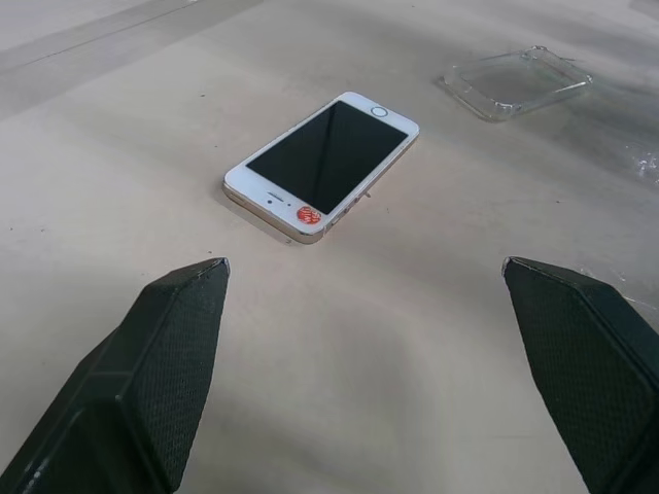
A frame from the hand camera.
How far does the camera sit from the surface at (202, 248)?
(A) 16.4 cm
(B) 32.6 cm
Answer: (A)
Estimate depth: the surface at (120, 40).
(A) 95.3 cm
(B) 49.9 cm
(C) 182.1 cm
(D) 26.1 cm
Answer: (D)
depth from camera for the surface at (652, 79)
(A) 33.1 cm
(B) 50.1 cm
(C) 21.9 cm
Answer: (A)
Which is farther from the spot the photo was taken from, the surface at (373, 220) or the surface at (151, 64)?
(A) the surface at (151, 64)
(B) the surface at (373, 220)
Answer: (A)
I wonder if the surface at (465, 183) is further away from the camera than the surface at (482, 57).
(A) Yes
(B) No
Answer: (B)
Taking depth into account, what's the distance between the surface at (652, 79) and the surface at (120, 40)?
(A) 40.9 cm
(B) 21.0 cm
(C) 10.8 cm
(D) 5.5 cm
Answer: (A)
